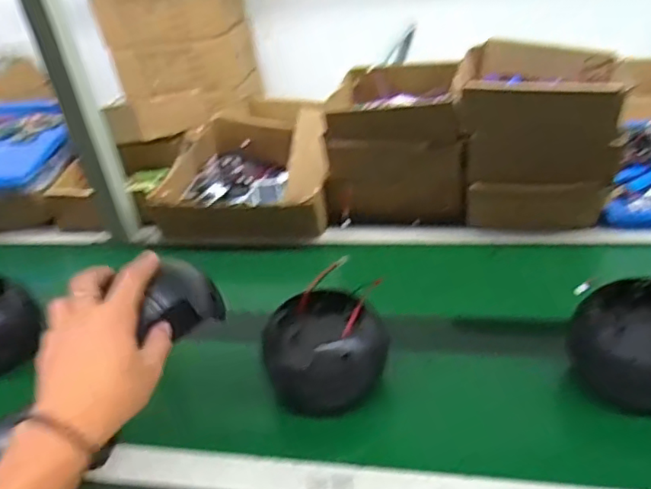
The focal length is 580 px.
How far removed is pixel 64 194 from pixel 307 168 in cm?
41.8

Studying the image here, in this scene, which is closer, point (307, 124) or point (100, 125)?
point (100, 125)

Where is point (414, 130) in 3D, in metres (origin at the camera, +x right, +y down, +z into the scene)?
(0.123, -0.155, 0.835)

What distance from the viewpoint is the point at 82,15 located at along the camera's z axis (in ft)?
7.039

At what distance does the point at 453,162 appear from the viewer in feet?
2.764

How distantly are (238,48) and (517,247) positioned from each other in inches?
66.80

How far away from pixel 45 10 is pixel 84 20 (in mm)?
1533

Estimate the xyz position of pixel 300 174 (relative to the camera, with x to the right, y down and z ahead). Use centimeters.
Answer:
(-4.1, -10.9, 94.9)

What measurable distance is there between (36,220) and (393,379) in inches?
27.47

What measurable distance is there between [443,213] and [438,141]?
0.372 ft

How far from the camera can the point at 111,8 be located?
216.1 cm

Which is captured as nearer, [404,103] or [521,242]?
[521,242]

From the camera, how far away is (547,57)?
0.957 meters

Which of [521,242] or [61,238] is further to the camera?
[61,238]

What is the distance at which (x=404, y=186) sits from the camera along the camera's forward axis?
88.4 centimetres

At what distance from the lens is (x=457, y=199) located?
87.0cm

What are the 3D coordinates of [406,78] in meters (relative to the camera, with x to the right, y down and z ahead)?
(0.132, -0.268, 0.993)

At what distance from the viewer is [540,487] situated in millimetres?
488

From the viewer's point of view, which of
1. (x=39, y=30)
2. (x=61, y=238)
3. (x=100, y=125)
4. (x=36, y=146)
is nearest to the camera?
(x=39, y=30)

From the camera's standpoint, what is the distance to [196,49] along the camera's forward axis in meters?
2.204

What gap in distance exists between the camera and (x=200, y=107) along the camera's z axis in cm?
125.1

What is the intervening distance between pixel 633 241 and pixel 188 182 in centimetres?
75.2

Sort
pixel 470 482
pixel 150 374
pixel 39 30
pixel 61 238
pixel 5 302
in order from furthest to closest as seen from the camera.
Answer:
pixel 61 238 → pixel 39 30 → pixel 5 302 → pixel 470 482 → pixel 150 374
